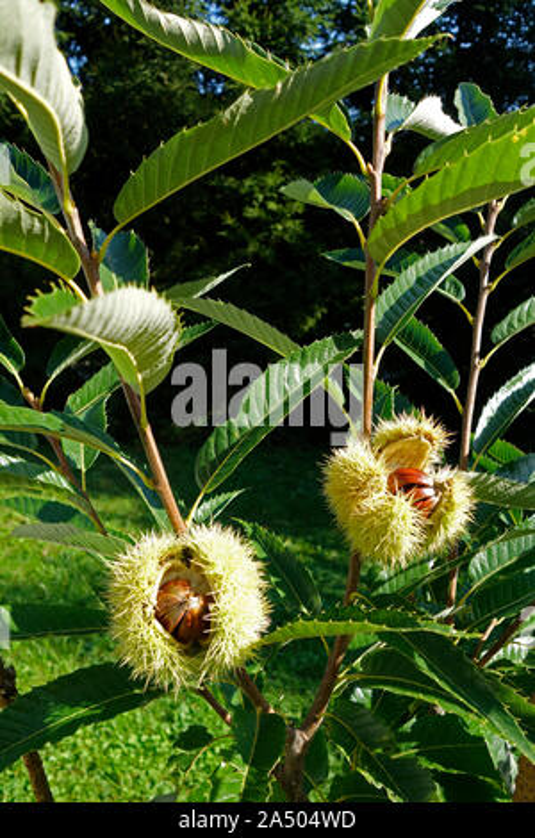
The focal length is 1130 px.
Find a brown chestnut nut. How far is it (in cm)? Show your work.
Location: (182, 610)
Edges: (166, 582), (198, 639)
Size in the image = √((198 - 166)² + (639 - 582)²) = 65 px
True size ≈ 2.7 cm
Depth = focal length × true size / size in the image = 1130 × 2.7 / 65 = 46.9 cm
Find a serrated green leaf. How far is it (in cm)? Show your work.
Location: (257, 122)
Edges: (115, 204), (432, 40)
Size in the image = √((432 - 115)² + (204 - 40)²) = 357 px
True size ≈ 13.0 cm
Depth = focal length × true size / size in the image = 1130 × 13.0 / 357 = 41.1 cm
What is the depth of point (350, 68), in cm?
40.0
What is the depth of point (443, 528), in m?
0.525
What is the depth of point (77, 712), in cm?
52.8
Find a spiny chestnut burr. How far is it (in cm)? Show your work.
Location: (188, 605)
Edges: (132, 673), (243, 539)
Size in the image = √((243 - 132)² + (673 - 539)²) = 174 px
True size ≈ 7.2 cm
Depth = focal length × true size / size in the image = 1130 × 7.2 / 174 = 46.8 cm
